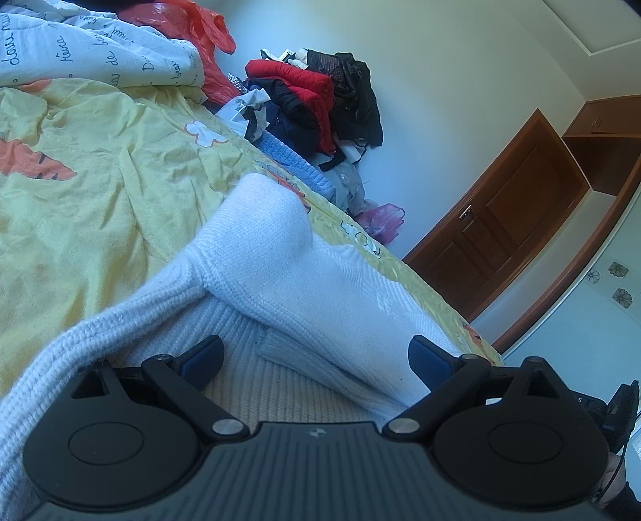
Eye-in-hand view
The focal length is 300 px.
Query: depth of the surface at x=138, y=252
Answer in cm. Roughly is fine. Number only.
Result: 15
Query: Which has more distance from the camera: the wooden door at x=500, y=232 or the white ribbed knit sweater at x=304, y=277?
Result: wooden door
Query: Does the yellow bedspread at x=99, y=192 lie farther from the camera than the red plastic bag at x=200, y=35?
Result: no
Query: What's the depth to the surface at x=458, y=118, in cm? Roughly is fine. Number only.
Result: 185
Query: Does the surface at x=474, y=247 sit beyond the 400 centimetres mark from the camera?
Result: no
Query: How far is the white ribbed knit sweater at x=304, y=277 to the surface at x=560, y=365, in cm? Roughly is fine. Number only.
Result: 131
